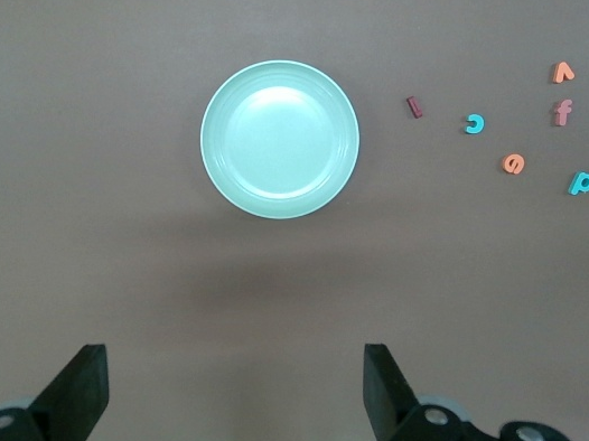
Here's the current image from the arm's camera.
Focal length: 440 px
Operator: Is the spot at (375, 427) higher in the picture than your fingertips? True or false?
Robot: False.
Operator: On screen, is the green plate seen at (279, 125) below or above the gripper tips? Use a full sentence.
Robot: The green plate seen at (279, 125) appears above the gripper tips in the picture.
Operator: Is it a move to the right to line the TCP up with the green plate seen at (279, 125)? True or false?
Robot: True.
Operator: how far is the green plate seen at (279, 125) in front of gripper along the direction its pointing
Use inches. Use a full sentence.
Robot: Looking down the gripper's axis, the fingertips are behind the green plate seen at (279, 125) by 15.8 in.
